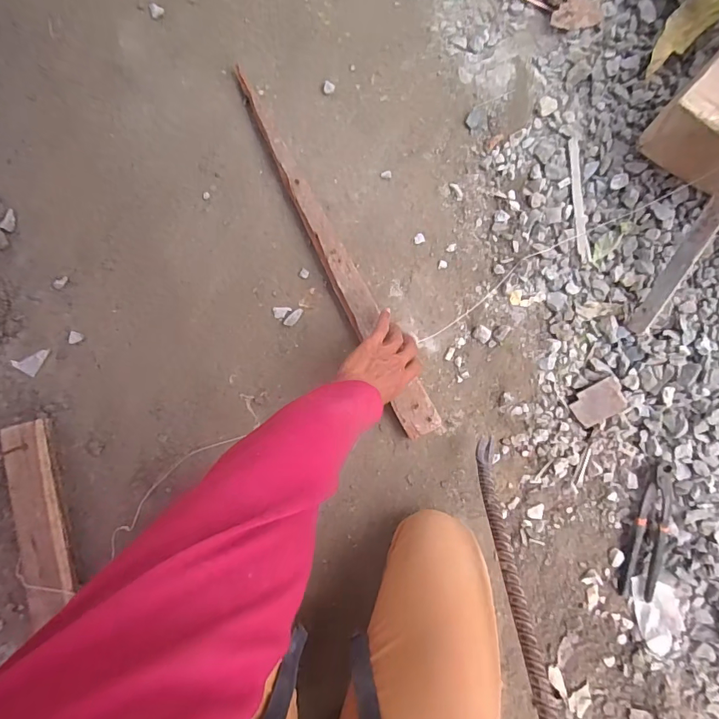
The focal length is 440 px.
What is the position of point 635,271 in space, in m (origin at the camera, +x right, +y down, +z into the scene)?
(0.424, -0.135, 0.674)

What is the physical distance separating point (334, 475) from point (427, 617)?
297 millimetres

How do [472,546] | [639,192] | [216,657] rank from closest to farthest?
[216,657] → [472,546] → [639,192]

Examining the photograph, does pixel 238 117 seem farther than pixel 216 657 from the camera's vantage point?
Yes

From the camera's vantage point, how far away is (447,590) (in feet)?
1.778

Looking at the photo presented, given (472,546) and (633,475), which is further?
(633,475)

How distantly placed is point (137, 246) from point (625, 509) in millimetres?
863

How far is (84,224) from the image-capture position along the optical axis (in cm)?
66.9

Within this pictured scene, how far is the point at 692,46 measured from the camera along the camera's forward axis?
654mm

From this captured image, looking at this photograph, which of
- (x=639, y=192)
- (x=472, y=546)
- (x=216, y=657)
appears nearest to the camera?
(x=216, y=657)

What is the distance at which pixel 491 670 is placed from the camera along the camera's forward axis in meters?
0.505

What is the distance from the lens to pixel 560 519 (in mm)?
700

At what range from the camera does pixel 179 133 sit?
672mm

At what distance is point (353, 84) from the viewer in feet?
2.269

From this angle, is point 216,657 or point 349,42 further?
point 349,42

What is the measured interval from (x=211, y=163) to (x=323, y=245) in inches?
8.55

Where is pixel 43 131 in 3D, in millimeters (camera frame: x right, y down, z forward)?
(-483, -348, 671)

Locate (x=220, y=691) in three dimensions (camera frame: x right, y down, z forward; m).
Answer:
(-0.053, 0.125, 0.165)

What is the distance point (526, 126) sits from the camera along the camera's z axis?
69.0cm

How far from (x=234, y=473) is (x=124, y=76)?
2.305 feet

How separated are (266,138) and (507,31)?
42.1 centimetres

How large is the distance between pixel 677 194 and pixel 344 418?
2.063 feet

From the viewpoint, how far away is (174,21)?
673 mm
